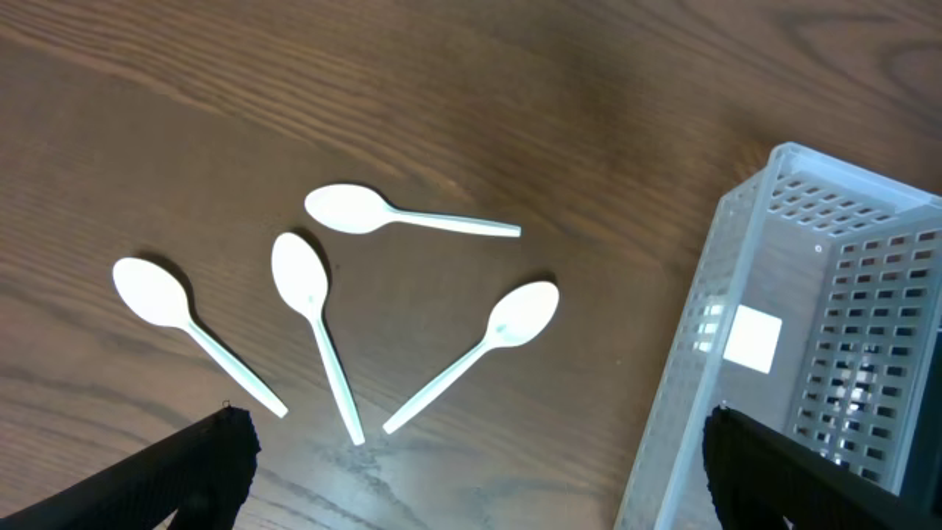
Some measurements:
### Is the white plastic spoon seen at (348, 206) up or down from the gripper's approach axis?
Move the gripper down.

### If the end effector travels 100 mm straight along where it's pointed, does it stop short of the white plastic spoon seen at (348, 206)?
yes

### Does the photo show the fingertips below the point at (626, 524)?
No.

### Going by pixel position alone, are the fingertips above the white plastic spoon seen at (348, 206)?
No.

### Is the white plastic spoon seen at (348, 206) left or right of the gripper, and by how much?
99 mm left, more or less.

